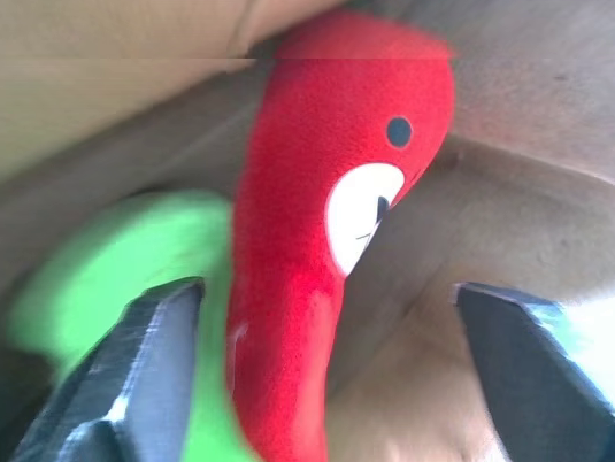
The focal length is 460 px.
Need depth of pixel (585,376) from the camera.
A: 242 millimetres B: 35 millimetres C: 127 millimetres D: 67 millimetres
Answer: D
Need depth of pixel (605,446) from the camera.
A: 33 millimetres B: 18 millimetres C: 62 millimetres D: 9 millimetres
Answer: C
Need depth of pixel (525,421) from the camera.
A: 80 millimetres B: 382 millimetres C: 175 millimetres
Answer: A
